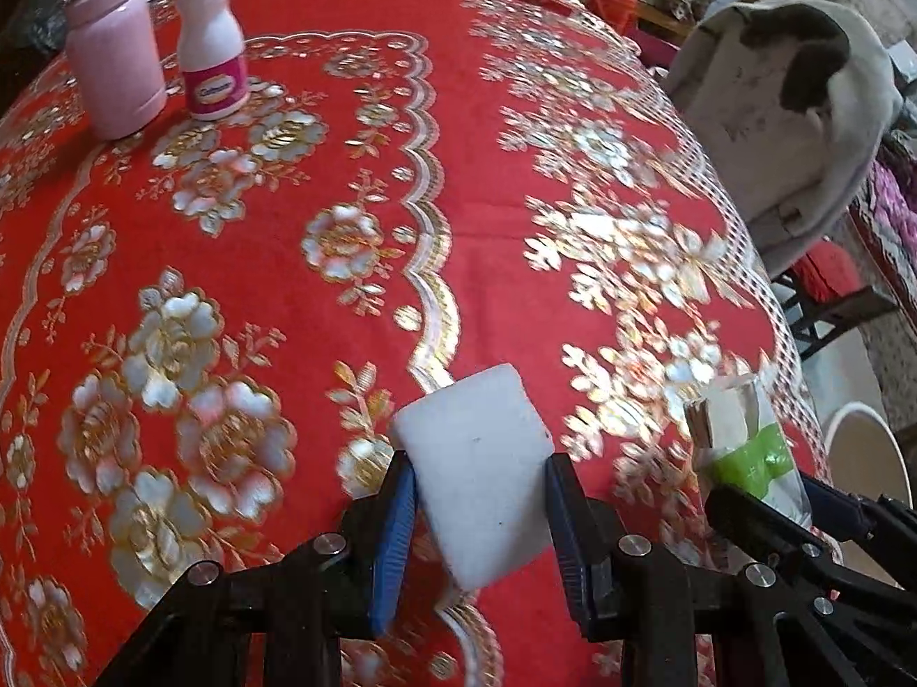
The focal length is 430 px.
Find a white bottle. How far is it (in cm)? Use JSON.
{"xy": [213, 44], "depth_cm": 17.7}
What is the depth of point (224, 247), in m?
0.192
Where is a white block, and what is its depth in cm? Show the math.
Position in the image: (476, 443)
Edges: (449, 386), (525, 563)
Size in pixels = sqrt((525 - 449)^2 + (563 - 386)^2) = 193 px
True size: about 5.2 cm
Distance from the camera = focal length * true size / size in pixels = 430 * 5.2 / 193 = 11.6 cm
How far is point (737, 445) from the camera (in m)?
0.141
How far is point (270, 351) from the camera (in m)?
0.176
